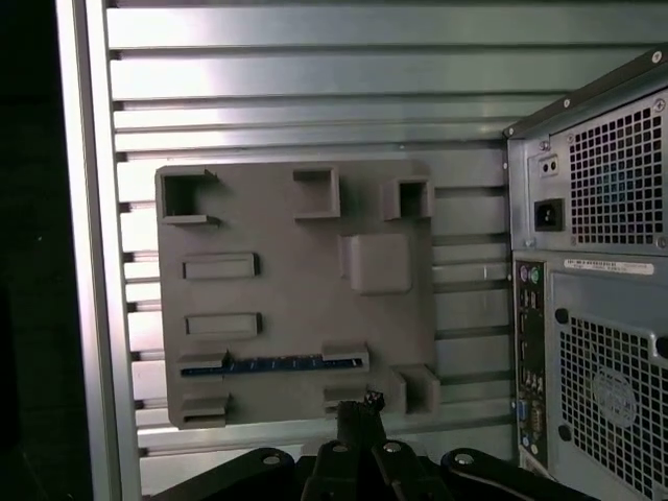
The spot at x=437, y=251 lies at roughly 0.346 m from the camera.
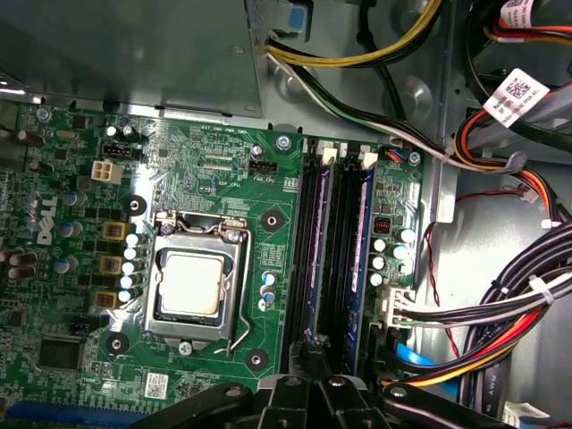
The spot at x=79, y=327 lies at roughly 0.187 m from the camera.
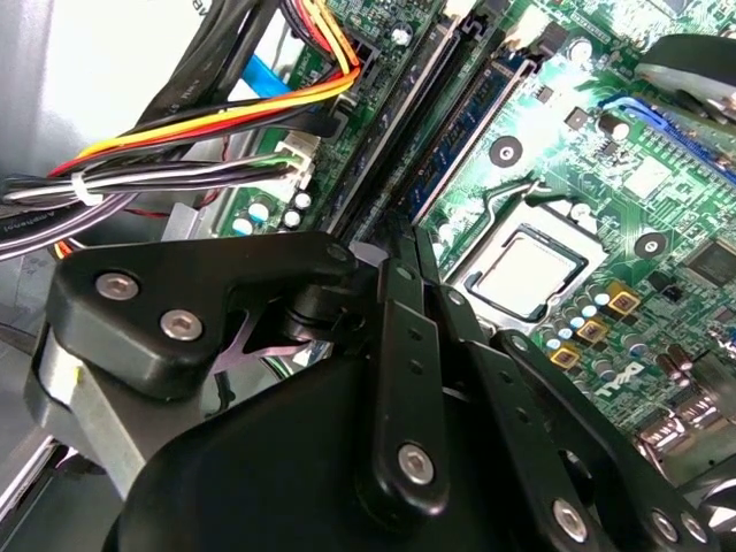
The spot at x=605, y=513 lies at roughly 0.088 m from the camera.
